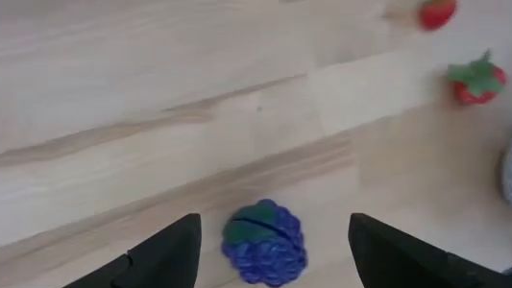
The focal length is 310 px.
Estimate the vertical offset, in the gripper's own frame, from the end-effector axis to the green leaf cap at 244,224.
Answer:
down: 3.5 cm
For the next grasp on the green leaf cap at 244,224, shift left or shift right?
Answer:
left
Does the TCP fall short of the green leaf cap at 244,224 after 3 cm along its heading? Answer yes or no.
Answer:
yes
